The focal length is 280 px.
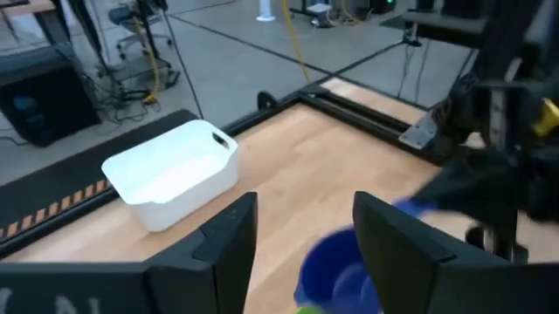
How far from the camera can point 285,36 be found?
376.3 centimetres

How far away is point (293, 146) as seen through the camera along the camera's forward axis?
0.609 m

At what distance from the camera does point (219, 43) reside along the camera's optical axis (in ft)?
11.977

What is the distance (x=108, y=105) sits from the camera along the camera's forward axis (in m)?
2.420

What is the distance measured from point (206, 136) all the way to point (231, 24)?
4.201 m

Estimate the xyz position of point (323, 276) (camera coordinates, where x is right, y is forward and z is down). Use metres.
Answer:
(0.038, 0.256, 0.106)

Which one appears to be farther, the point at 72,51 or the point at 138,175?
the point at 72,51

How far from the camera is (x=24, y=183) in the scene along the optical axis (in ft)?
5.388

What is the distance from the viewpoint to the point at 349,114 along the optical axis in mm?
672

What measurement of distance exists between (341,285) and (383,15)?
5096mm

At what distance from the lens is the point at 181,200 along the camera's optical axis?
0.440 m

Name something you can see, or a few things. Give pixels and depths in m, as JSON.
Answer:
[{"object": "dark blue cup", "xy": [336, 270], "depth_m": 0.261}, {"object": "basket", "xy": [175, 174], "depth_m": 0.535}]

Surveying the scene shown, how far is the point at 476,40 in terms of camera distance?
771 millimetres

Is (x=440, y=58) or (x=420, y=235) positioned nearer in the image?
(x=420, y=235)

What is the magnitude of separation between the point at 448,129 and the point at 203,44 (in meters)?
3.639

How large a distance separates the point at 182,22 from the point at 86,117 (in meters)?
2.872

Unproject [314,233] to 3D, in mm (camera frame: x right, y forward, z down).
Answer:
(52, 442, 115)

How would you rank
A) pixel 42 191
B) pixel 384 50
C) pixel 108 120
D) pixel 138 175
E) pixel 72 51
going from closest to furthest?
pixel 138 175 < pixel 42 191 < pixel 72 51 < pixel 108 120 < pixel 384 50
